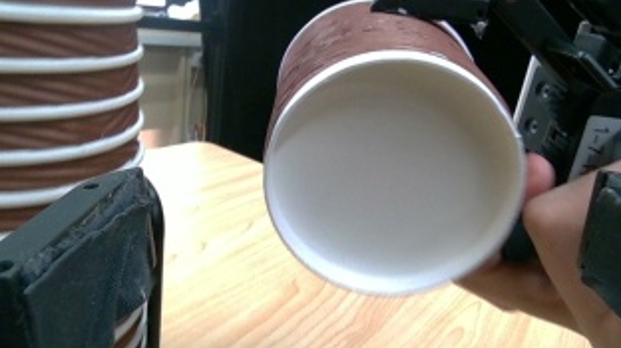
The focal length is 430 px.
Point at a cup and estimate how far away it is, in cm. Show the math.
Pixel: (420, 102)
Opposite edges: (271, 127), (523, 176)
Span in the image = sqrt((523 - 271)^2 + (176 - 127)^2) = 257 px
Actual span: about 7.0 cm
Depth = focal length * actual span / span in the image = 430 * 7.0 / 257 = 11.7 cm
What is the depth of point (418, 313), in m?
0.349
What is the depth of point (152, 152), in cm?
60.5
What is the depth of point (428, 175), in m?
0.121
